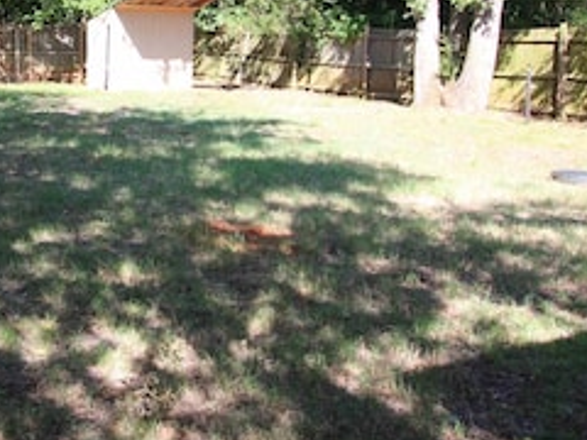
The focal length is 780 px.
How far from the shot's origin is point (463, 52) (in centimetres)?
1861

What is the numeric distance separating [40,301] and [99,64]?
17280mm

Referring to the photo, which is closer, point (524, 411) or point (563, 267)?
point (524, 411)

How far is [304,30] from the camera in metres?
21.0

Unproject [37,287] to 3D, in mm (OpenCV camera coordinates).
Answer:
(-1423, 390, 4284)

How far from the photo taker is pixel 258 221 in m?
6.12

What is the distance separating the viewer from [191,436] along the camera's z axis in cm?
299

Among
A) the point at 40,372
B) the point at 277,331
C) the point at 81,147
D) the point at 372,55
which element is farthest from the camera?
the point at 372,55

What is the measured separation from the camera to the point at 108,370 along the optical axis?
3421 millimetres

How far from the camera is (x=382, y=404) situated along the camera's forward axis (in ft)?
11.2

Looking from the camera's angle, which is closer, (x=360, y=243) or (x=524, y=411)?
(x=524, y=411)

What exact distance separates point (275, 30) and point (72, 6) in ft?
18.8

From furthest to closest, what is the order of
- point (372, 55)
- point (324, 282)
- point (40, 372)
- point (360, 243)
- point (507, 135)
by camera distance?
point (372, 55), point (507, 135), point (360, 243), point (324, 282), point (40, 372)

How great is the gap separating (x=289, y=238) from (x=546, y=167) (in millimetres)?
4880

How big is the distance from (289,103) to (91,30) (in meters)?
6.80

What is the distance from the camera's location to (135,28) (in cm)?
2005

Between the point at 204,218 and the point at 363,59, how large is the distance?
575 inches

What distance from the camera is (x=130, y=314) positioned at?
4.06 metres

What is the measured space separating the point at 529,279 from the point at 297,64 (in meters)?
17.2

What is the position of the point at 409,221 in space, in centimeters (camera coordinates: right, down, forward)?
(85, -2, 649)

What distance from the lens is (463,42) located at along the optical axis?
18691 mm

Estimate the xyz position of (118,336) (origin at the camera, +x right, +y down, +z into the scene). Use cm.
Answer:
(-84, 56, 376)

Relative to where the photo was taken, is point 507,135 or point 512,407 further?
point 507,135
